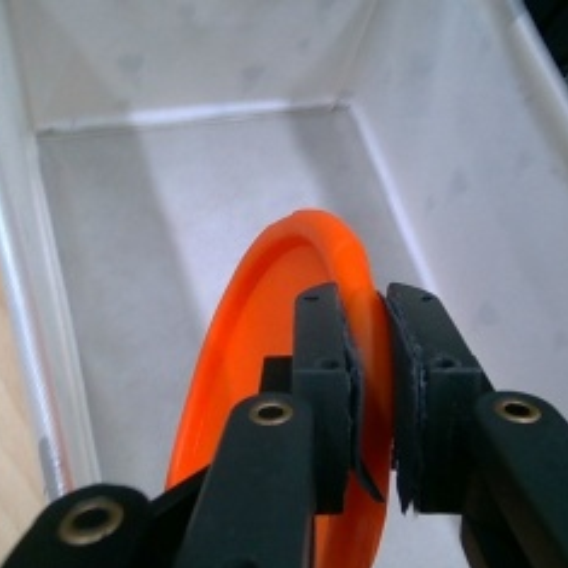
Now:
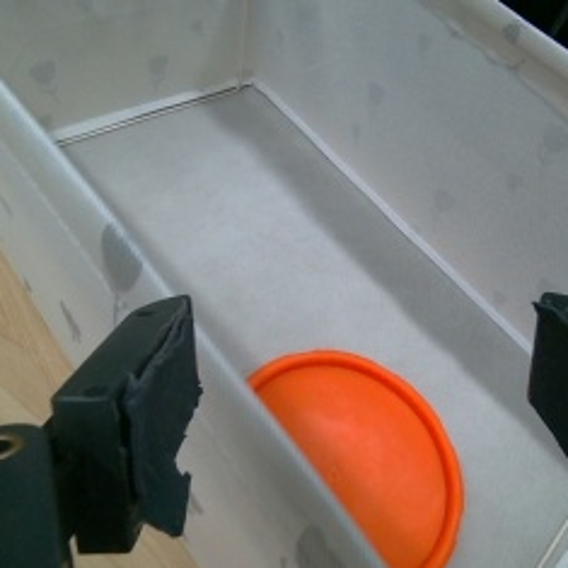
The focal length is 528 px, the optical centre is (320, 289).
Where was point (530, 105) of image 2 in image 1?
out of view
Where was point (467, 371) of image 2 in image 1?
hidden
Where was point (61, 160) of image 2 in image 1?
[26, 341]
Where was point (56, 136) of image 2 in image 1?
[130, 121]
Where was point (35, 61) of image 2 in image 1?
[123, 52]
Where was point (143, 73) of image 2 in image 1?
[234, 78]
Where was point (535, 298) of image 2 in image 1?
hidden
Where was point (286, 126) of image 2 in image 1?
[364, 166]
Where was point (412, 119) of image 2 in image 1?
[485, 225]
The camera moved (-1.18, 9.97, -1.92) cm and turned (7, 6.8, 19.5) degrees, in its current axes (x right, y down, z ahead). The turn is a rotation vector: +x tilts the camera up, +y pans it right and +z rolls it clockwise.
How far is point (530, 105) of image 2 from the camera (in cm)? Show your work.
In image 1: out of view, so can't triangulate
Depth by eye ≈ 32.4 cm
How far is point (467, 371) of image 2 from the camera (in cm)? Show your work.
In image 1: hidden, so can't triangulate
Depth by eye ≈ 37.8 cm
